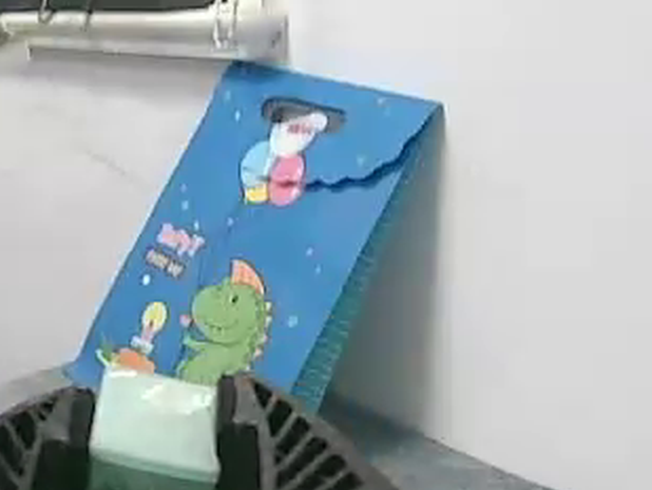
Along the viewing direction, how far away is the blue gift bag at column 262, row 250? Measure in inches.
about 23.4 inches
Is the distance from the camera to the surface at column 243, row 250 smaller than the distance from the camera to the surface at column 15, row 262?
yep
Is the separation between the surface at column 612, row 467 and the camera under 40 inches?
yep
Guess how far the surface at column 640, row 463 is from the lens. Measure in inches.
about 20.6 inches
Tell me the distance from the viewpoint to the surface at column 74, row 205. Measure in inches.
about 35.1 inches
